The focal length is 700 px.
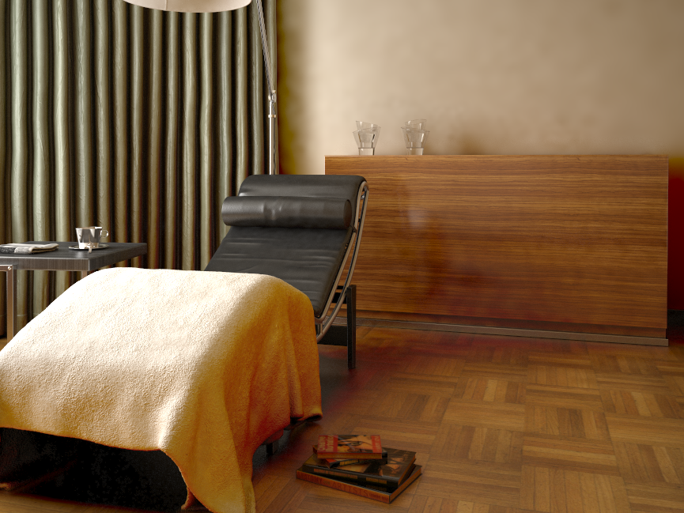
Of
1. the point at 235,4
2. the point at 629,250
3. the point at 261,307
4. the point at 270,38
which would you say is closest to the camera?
the point at 261,307

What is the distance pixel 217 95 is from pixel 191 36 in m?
0.35

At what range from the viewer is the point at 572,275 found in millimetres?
3413

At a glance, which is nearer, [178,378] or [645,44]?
[178,378]

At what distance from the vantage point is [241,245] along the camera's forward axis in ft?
9.86

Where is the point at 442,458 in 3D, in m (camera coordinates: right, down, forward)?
(0.29, 0.57, 2.09)

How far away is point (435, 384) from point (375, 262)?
1.04 meters

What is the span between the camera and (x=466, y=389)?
8.87 feet

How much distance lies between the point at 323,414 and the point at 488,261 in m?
1.43

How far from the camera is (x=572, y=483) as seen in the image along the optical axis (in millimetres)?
1932

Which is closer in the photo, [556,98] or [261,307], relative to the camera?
[261,307]

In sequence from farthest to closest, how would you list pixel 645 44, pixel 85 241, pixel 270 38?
pixel 270 38 → pixel 645 44 → pixel 85 241

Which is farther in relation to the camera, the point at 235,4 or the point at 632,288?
the point at 632,288

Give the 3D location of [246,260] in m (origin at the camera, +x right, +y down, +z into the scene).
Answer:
(-0.40, 0.01, 2.91)

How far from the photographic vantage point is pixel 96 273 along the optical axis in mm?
2163

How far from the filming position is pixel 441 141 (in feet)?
12.9

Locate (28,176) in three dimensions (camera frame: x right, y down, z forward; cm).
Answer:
(-155, -39, 341)

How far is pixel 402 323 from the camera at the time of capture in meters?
3.68

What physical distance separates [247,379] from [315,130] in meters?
2.49

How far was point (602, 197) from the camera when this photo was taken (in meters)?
3.33

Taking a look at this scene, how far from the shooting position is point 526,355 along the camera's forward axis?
3184 mm

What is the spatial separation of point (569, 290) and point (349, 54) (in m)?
1.81

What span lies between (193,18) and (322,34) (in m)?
0.79
